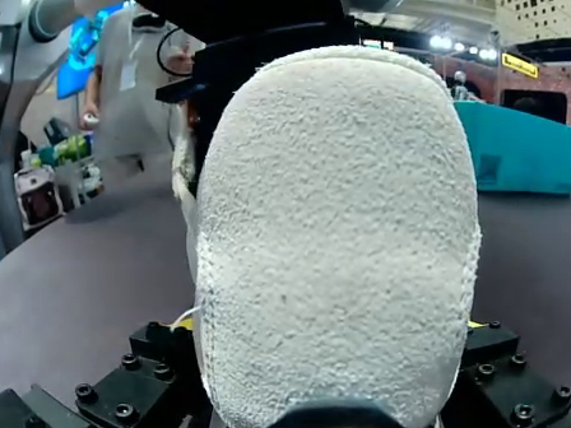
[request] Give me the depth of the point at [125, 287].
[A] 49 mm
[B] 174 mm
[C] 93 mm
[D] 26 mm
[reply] [B] 174 mm
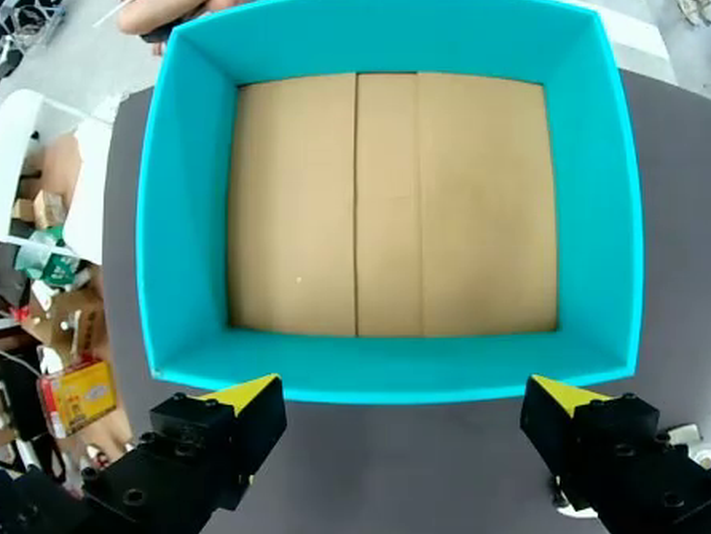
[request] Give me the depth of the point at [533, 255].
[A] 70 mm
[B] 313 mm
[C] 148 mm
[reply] [B] 313 mm
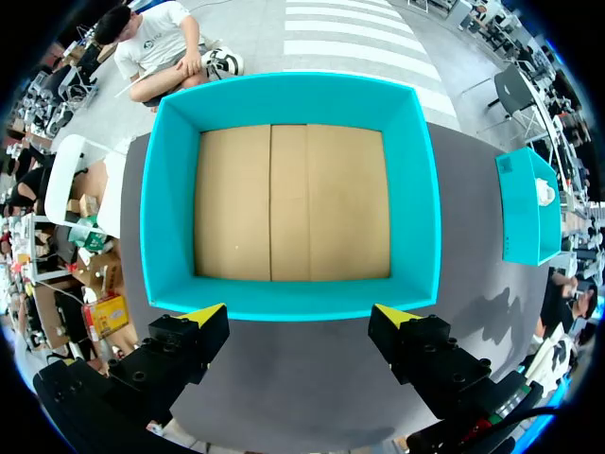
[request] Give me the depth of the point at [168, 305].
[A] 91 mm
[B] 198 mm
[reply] [B] 198 mm
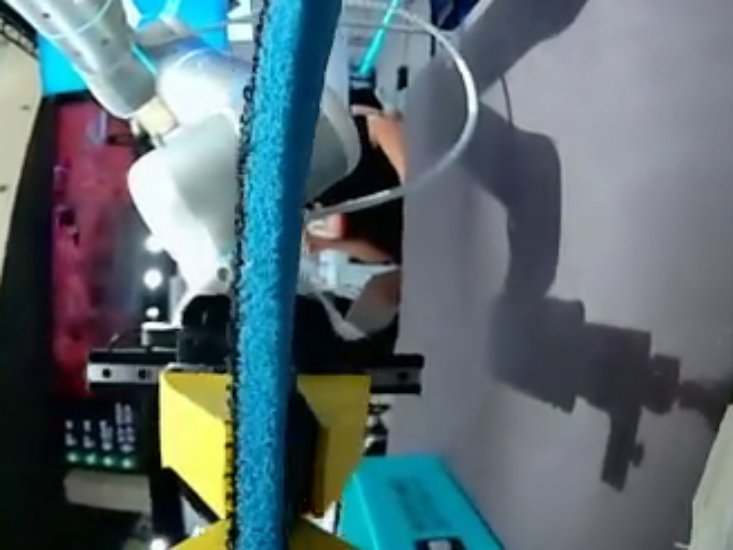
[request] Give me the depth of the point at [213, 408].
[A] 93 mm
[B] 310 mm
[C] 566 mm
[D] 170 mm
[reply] [A] 93 mm
